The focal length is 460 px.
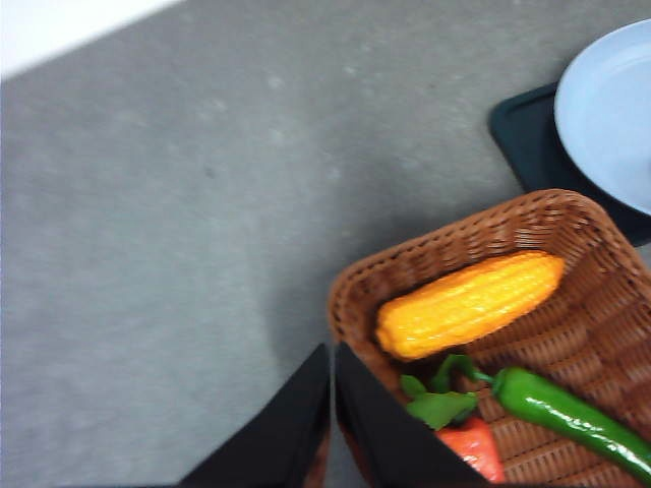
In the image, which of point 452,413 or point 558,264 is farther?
point 558,264

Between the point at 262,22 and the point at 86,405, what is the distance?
0.451 m

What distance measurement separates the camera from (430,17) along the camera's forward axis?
0.505 m

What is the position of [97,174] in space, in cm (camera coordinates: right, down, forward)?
(-26.4, -7.6, 50.7)

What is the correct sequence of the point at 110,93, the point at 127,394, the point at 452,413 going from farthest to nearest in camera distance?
the point at 110,93 > the point at 127,394 > the point at 452,413

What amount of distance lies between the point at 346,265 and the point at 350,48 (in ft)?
0.845

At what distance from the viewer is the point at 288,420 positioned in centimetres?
8.6

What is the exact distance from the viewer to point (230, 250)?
0.435m

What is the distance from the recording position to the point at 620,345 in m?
0.309

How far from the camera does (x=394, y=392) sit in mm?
307

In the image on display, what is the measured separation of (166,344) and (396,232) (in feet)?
0.740

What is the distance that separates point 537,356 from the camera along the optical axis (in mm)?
330

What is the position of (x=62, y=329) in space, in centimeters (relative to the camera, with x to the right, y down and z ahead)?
(-25.8, 8.1, 43.4)

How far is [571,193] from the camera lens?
1.057ft

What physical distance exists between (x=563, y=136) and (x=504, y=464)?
0.844 feet

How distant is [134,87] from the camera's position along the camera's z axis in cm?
55.4

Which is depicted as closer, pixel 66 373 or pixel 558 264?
pixel 558 264

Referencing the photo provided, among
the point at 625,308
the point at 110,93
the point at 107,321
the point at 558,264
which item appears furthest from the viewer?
the point at 110,93

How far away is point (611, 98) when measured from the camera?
0.415 m

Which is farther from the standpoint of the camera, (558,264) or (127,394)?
(127,394)

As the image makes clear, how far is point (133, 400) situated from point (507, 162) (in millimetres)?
384

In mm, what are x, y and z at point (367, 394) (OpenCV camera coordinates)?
(6, 32, 96)

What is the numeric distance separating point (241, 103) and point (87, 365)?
30.3cm
